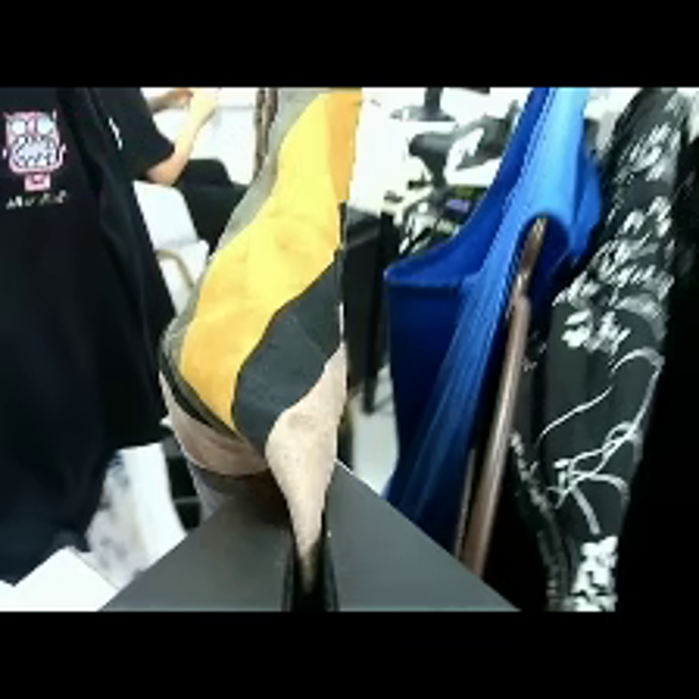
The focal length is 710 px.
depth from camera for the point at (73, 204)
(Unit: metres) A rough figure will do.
approximately 1.08 m

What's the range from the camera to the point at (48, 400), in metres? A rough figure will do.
approximately 1.12 m

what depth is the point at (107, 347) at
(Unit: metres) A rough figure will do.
approximately 1.19 m

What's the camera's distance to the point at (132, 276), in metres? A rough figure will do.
approximately 1.14 m

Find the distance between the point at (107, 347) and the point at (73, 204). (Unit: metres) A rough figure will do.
approximately 0.24 m

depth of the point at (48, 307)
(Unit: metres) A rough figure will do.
approximately 1.09 m

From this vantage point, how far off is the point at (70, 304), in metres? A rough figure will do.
approximately 1.12 m

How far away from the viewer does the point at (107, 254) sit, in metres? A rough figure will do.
approximately 1.12 m

